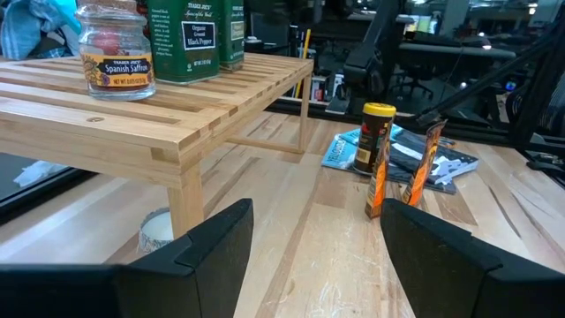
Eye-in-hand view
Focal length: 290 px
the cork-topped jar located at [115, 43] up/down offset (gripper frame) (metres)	0.06 up
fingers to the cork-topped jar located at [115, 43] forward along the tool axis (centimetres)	9
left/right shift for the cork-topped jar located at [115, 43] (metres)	0.11 to the left
